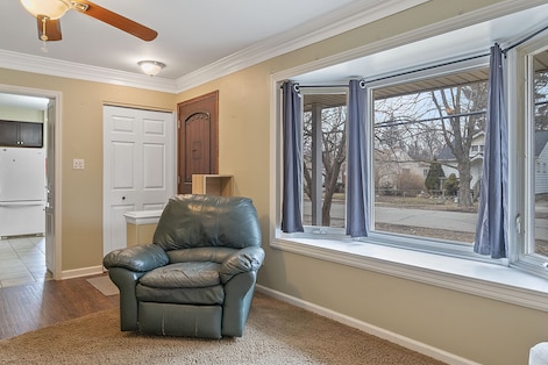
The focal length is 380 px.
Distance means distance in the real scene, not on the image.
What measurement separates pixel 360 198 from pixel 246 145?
1.33 metres

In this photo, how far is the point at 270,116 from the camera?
3.64m

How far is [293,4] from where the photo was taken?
2.78m

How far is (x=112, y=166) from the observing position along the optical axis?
15.4ft

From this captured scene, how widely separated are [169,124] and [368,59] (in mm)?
3099

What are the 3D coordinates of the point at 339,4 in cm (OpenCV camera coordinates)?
(48, -131, 277)

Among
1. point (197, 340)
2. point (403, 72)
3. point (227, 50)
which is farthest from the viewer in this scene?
point (227, 50)

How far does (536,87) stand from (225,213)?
2413 millimetres

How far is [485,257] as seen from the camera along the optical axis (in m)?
2.59

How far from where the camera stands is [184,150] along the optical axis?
5.03 metres

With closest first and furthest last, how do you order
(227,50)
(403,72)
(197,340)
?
(197,340) → (403,72) → (227,50)

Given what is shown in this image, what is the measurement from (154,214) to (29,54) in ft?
6.88

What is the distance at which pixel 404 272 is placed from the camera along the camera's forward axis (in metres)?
2.58

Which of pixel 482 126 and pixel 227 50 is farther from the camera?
pixel 227 50

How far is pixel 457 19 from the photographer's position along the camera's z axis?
89.1 inches

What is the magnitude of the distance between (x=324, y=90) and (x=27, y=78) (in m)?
3.15

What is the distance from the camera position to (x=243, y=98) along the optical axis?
398 cm

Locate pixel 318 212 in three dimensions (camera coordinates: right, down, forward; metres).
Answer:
(0.43, 0.29, 3.74)

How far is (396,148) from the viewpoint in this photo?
324 centimetres

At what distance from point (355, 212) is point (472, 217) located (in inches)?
36.1

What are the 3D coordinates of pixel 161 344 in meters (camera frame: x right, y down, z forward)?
(-0.76, 1.09, 2.59)

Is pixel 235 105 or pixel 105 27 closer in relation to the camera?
pixel 105 27
